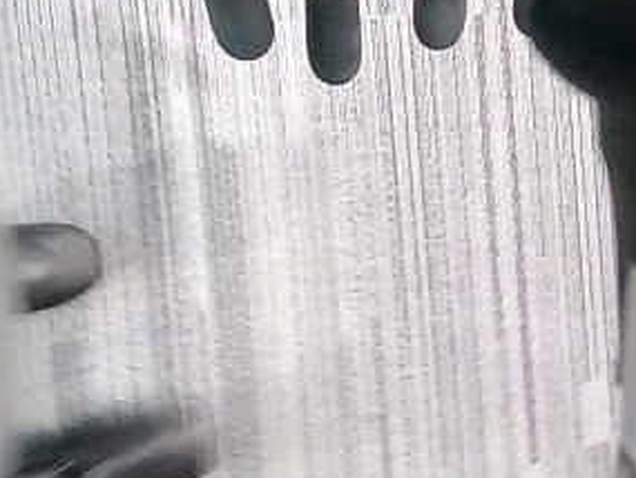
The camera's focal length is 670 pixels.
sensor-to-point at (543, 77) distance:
69.1 centimeters
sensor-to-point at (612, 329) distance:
75.7 centimeters
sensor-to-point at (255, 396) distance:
61.8 centimeters
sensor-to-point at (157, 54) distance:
55.7 centimeters
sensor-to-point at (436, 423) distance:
68.2 centimeters
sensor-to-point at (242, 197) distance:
59.4 centimeters
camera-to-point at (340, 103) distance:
61.3 centimeters
